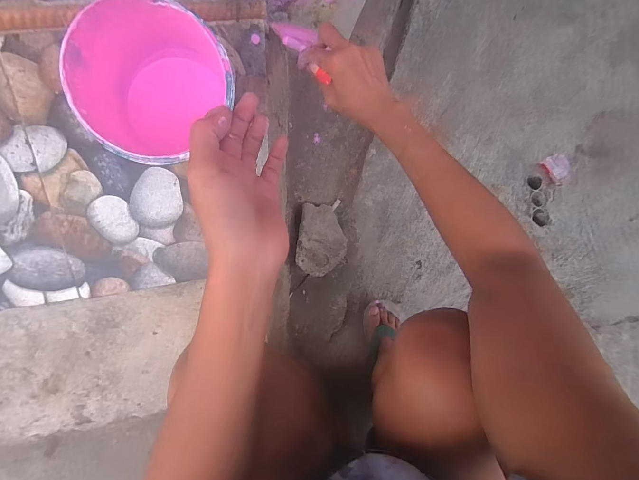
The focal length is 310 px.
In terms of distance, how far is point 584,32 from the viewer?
0.772 meters

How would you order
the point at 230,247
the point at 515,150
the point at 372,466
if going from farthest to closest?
the point at 515,150 → the point at 372,466 → the point at 230,247

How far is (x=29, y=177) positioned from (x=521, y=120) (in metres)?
0.979

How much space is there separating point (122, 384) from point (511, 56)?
1.069 m

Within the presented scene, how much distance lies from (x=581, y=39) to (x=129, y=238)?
1.099 m

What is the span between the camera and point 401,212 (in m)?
0.708

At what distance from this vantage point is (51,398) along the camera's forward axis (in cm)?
53.0

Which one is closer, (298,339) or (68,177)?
(68,177)

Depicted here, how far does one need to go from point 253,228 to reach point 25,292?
52.1cm

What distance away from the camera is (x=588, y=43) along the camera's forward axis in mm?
775

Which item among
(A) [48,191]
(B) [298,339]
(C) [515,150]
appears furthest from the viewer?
(C) [515,150]

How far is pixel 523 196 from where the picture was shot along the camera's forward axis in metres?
0.759

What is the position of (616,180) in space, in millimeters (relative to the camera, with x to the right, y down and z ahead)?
(751, -149, 795)

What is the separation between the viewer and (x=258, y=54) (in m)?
0.491

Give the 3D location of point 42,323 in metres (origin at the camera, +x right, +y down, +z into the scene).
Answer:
(-0.447, 0.134, 0.507)

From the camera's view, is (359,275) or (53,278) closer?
(53,278)

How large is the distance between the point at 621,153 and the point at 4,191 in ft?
4.162

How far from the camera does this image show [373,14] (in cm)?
68.7

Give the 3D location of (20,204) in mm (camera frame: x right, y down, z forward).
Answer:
(-448, -53, 472)

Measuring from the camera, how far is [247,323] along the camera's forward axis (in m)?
0.220

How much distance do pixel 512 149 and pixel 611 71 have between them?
0.350m

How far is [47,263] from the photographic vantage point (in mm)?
494
